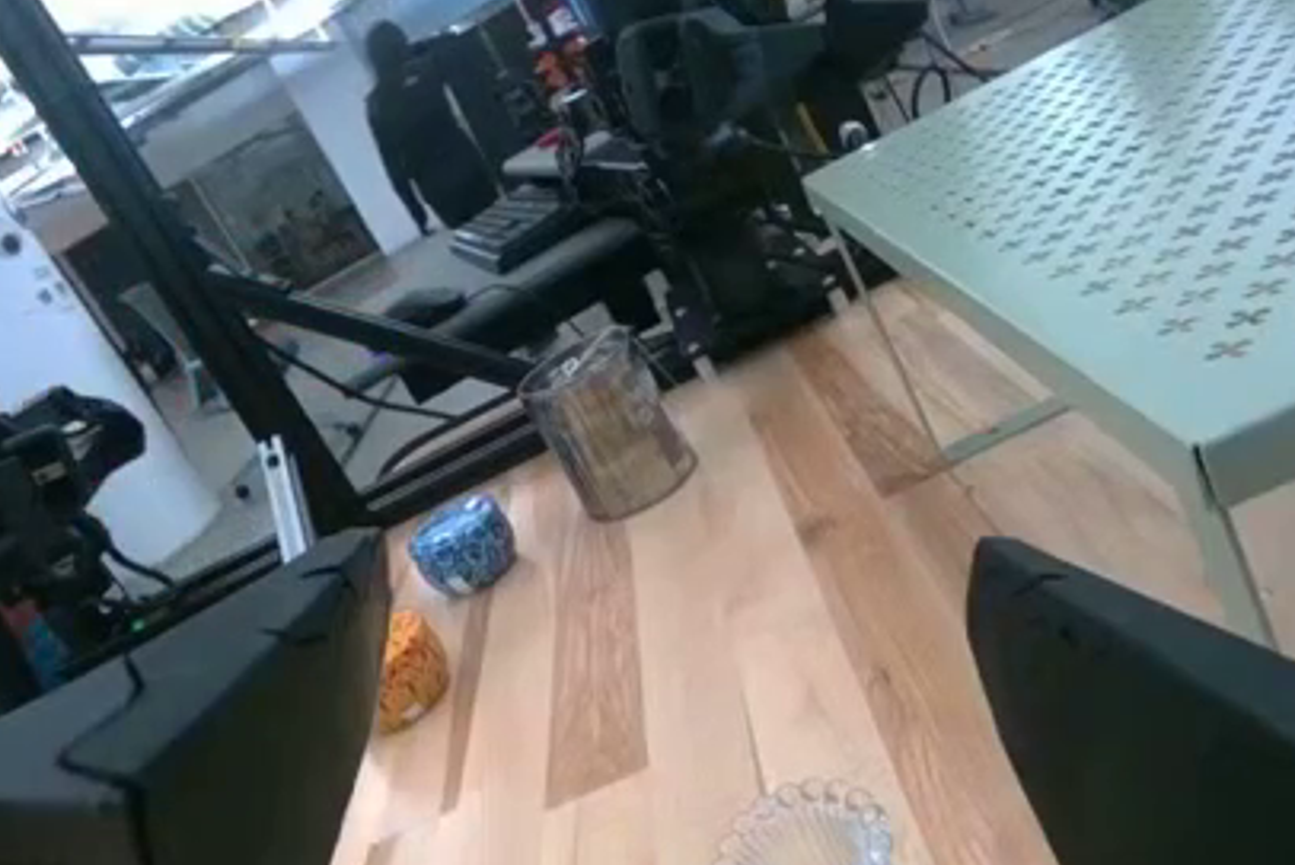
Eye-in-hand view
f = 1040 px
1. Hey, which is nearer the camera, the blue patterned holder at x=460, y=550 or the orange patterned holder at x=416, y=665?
The orange patterned holder.
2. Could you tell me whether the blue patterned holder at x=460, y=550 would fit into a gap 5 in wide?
Yep.
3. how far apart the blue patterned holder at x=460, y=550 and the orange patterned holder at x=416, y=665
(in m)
0.105 m.
